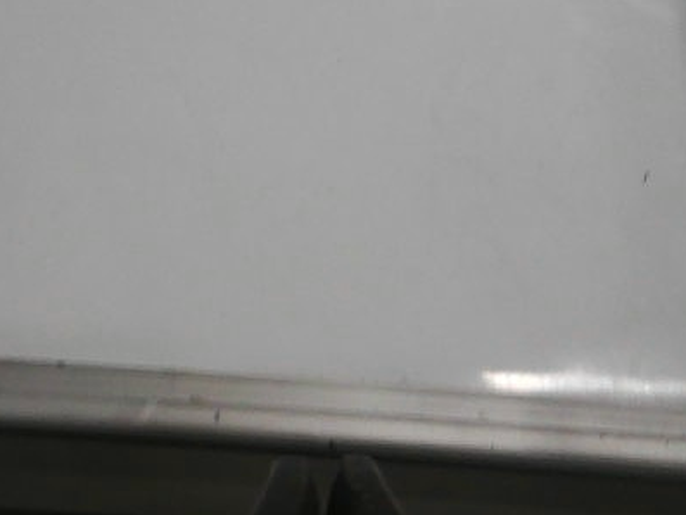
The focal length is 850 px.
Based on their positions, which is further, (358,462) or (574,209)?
(574,209)

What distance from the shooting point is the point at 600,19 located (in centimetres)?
26.6

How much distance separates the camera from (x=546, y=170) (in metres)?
0.259

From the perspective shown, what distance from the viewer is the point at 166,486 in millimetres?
261

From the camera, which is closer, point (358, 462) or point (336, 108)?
point (358, 462)

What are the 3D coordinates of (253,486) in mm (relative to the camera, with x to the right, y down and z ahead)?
(-28, 70, 259)

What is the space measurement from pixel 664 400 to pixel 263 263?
12.4 centimetres

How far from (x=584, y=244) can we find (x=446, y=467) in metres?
0.078

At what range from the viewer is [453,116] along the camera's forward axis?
0.261 metres

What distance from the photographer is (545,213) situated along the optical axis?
10.13 inches

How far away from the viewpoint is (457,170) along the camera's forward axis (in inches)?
10.20

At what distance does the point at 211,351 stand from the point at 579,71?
140mm

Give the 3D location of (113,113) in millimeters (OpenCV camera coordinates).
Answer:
(-71, -44, 262)

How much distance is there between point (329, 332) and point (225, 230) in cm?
4.4

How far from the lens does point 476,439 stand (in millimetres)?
244

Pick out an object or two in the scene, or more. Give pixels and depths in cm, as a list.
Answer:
- grey metal rail (118, 398): 24.8 cm

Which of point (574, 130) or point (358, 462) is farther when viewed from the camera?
point (574, 130)

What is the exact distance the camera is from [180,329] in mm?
253
